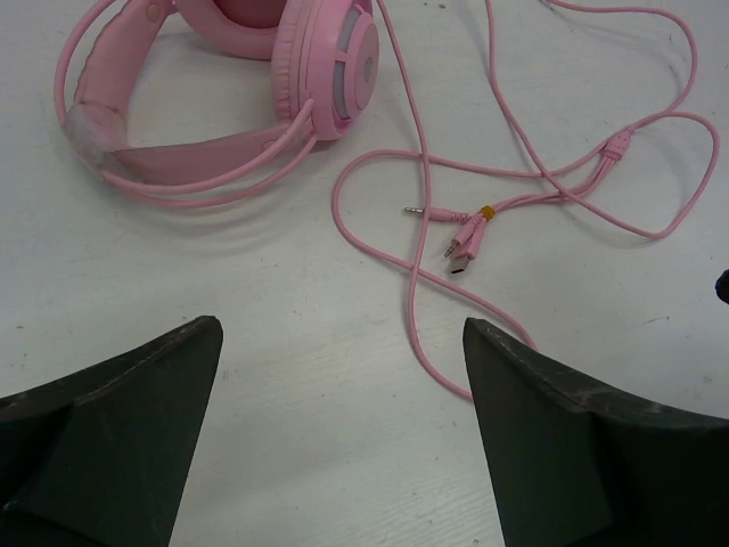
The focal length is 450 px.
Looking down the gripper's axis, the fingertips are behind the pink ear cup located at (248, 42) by 27.5 centimetres.
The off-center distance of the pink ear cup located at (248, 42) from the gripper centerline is 7.9 centimetres to the left.
